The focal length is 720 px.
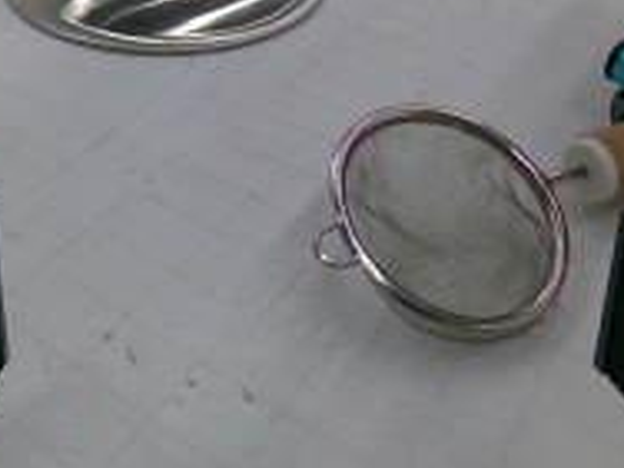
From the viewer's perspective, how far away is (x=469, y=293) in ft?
0.681

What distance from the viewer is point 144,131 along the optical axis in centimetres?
24.4

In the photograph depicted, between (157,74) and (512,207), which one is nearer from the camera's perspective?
(512,207)

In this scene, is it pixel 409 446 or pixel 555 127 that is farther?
pixel 555 127

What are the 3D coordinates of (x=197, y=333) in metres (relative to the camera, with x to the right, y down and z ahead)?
(-0.030, 0.026, 0.186)

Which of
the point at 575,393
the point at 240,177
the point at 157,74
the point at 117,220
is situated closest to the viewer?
the point at 575,393

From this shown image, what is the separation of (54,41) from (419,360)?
193mm

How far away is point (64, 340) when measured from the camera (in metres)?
0.179

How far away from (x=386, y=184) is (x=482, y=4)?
153 millimetres

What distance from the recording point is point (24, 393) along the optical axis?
6.56 inches

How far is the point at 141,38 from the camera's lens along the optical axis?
10.96 inches

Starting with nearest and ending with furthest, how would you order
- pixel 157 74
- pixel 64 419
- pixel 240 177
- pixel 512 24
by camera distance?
pixel 64 419 < pixel 240 177 < pixel 157 74 < pixel 512 24

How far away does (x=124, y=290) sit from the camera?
0.193 m

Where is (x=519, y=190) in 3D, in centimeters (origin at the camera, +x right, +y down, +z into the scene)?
(6.1, -1.3, 22.4)

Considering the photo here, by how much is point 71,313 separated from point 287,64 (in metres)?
0.142

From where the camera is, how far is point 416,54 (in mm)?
301

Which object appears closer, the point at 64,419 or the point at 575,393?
the point at 64,419

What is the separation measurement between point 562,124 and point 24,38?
21.1 cm

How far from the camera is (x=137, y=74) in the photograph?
0.881ft

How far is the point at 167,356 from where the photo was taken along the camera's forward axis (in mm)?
180

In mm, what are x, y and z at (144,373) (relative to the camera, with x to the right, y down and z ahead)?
(-41, 34, 175)

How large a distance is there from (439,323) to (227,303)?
0.056m

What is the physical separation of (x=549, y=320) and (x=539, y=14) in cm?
18.5
